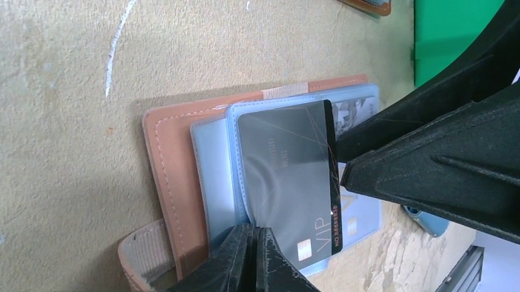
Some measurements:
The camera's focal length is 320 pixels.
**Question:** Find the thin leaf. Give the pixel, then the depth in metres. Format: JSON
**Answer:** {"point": null, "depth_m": null}

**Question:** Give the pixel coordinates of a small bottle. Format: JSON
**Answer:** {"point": null}

